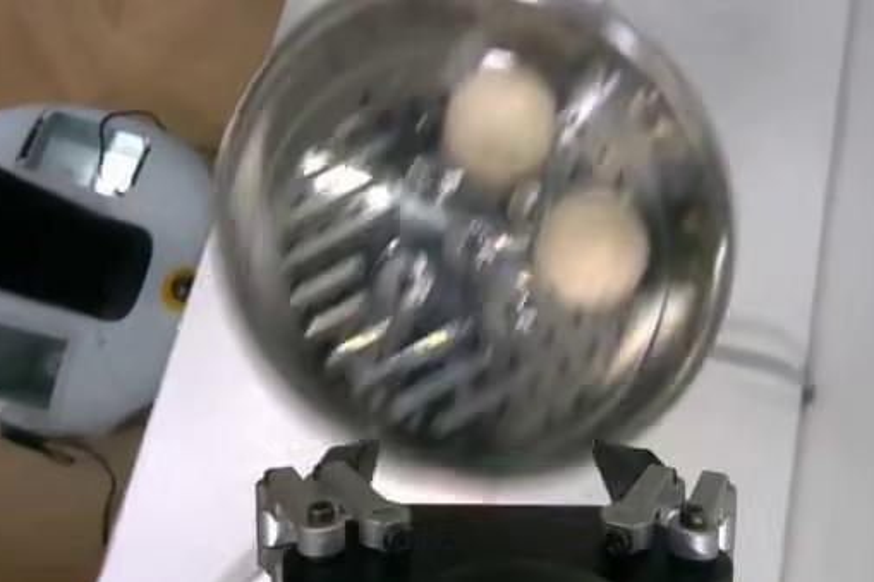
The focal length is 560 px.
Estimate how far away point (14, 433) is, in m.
0.964
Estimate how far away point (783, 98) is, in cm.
60.9
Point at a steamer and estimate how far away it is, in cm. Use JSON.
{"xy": [352, 327], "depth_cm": 36.0}
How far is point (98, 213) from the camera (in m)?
0.924
